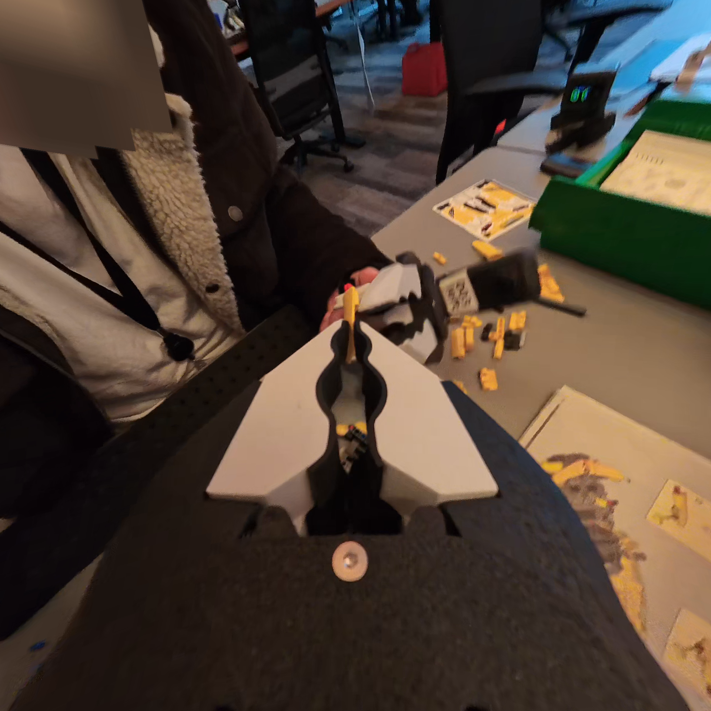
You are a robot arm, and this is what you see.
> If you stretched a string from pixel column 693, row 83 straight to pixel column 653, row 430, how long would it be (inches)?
About 29.2 inches
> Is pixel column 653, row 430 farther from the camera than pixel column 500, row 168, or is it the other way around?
Pixel column 500, row 168
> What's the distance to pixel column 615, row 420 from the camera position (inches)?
About 10.8 inches
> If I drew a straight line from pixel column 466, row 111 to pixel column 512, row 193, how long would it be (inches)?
About 23.7 inches
